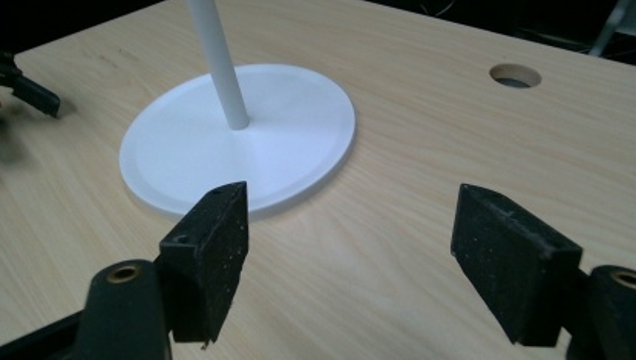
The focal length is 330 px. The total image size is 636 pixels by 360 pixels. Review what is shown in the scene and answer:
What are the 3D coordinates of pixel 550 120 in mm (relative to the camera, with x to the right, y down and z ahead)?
(204, -52, 289)

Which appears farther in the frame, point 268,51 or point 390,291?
point 268,51

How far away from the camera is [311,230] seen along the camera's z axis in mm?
233

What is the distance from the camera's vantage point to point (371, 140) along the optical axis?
291mm

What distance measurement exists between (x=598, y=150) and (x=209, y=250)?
1.026ft

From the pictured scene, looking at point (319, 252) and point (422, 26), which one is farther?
point (422, 26)

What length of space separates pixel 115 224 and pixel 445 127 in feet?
0.918

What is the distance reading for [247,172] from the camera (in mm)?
264

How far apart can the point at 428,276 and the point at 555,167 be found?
142mm

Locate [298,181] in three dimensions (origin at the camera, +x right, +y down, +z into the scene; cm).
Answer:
(-1.5, 0.1, 25.2)

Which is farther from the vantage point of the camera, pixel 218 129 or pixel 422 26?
pixel 422 26

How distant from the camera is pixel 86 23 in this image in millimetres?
926

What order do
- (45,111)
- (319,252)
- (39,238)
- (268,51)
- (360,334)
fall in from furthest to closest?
(268,51)
(45,111)
(39,238)
(319,252)
(360,334)

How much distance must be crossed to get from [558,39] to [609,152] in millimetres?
1917

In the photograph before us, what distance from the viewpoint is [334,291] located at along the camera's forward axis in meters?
0.203

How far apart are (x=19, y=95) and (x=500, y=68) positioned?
1.624ft

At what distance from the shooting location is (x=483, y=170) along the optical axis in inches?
10.10

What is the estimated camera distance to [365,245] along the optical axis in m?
0.222

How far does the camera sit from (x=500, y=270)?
0.078 m

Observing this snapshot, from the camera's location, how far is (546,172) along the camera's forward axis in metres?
0.251

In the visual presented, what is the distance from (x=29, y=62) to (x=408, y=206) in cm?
53.5

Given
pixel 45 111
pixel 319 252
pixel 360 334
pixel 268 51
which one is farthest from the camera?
pixel 268 51

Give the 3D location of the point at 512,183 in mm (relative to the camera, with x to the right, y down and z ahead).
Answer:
(145, 2, 247)
